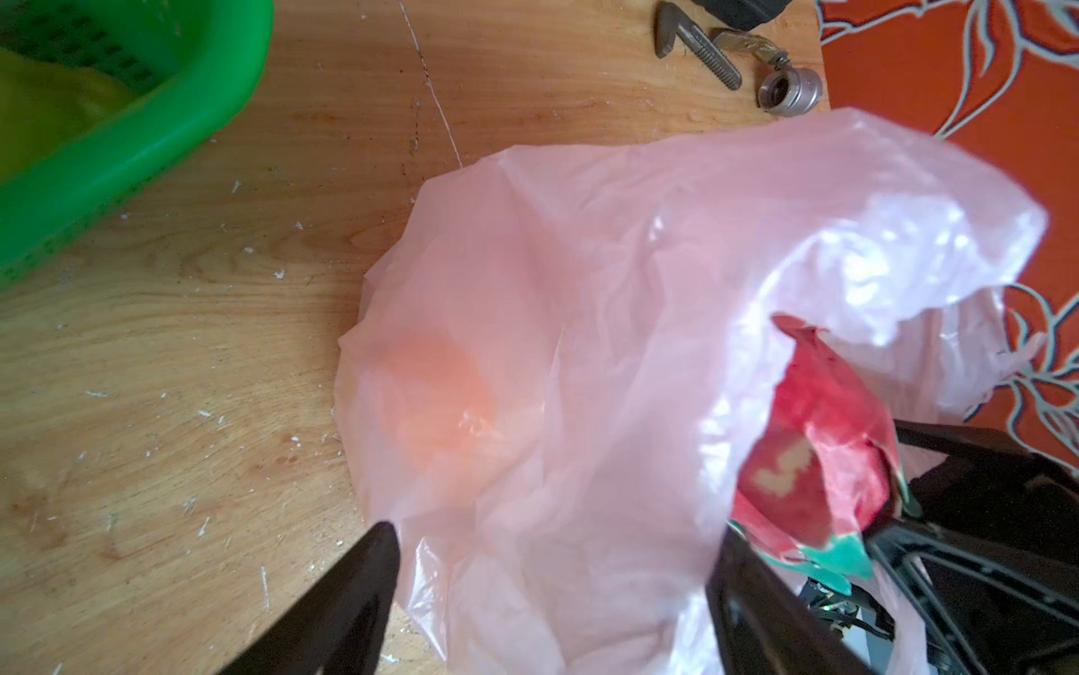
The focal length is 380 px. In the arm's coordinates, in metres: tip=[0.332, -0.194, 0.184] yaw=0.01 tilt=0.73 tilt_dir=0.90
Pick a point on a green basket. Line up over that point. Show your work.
Green basket: at (193, 117)
Where the gripper would land: (414, 432)
Offset right in the image ≈ -0.089 m
Offset up in the image ≈ 0.116 m
Image right, in the arm's axes = (cos(yaw), sin(yaw)) = (cos(0.01), sin(0.01)) = (1.000, 0.010)
Image up, in the arm's axes = (-sin(yaw), cos(yaw)) = (-0.010, 1.000)
Move = offset right × image right + offset up × image up = -0.089 × (1.000, 0.010) + 0.116 × (-0.010, 1.000) = (-0.090, 0.115) m
Target = tip + move = (0.332, -0.194) + (-0.090, 0.115) = (0.242, -0.079) m
Distance to move = √((-0.090)² + 0.115²) = 0.146 m
Lined up before the move (within 0.02 m)? 0.146 ≥ 0.02, so no
